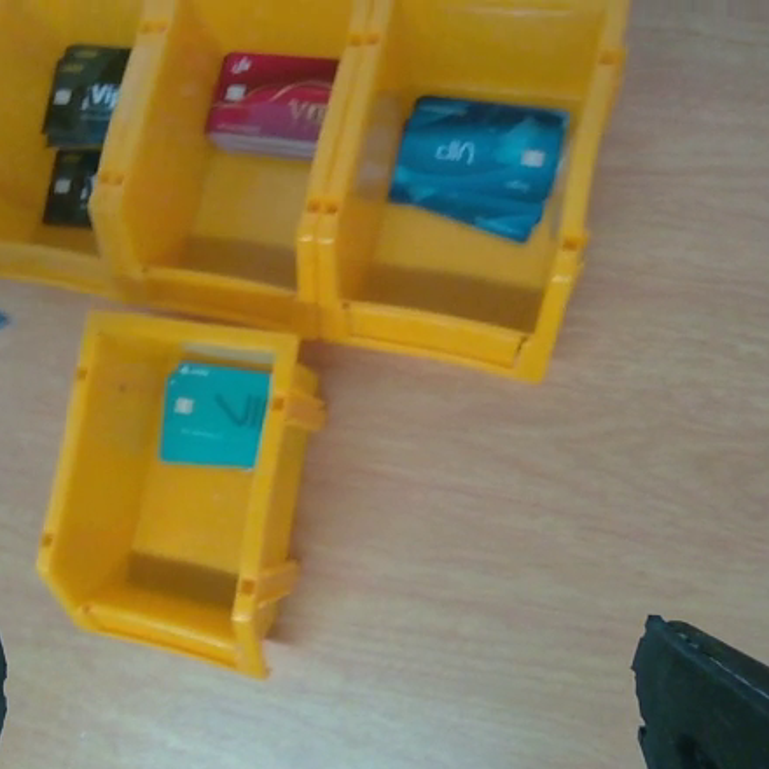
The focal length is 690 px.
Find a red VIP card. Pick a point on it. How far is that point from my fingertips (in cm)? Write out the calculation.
Where the fingertips would meet: pixel (317, 658), depth ≈ 9.5 cm
Red VIP card: pixel (273, 96), depth ≈ 41.1 cm
Ahead = object depth − fingertip depth = 41.1 − 9.5 = 31.6 cm
Right of the fingertips ≈ -2.4 cm
Down from the fingertips ≈ -22.4 cm
Distance = √(ahead² + right² + down²) = √(31.6² + (-2.4)² + (-22.4)²) = 38.8 cm
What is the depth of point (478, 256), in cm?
38.8
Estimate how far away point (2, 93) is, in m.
0.423
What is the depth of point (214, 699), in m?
0.401
